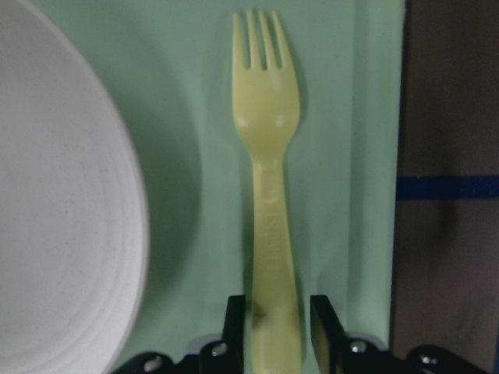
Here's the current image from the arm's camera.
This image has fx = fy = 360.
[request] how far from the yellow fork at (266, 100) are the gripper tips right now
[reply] Estimated at 95 millimetres.
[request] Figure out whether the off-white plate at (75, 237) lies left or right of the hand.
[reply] Confirmed: left.
